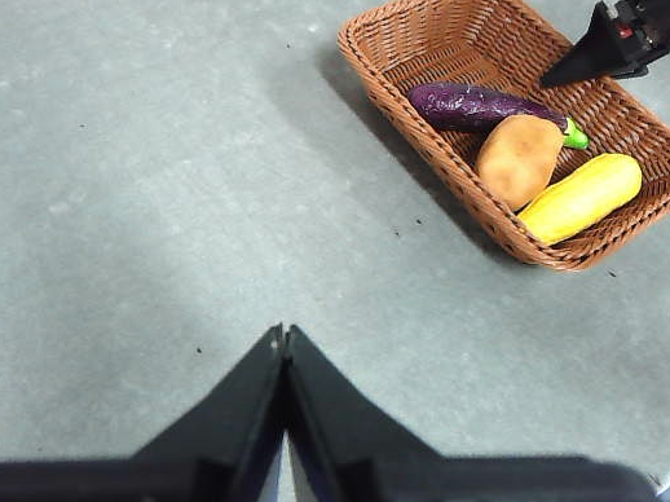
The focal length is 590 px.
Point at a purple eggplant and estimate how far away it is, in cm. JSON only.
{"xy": [475, 108], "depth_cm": 52.0}
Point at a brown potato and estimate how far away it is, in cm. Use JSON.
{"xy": [519, 159], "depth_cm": 47.6}
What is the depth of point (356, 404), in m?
0.093
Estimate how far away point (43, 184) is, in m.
0.494
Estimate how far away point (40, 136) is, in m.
0.523
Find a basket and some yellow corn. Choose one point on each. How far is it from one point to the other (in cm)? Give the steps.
Basket: pixel (458, 177), depth ≈ 46.6 cm
Yellow corn: pixel (583, 198), depth ≈ 47.1 cm
Gap in the image plane ≈ 10.2 cm
Depth gap = 47.1 − 46.6 = 0.5 cm
Total distance = √(gap in the image plane² + depth gap²) = √(10.2² + 0.5²) = 10.2 cm
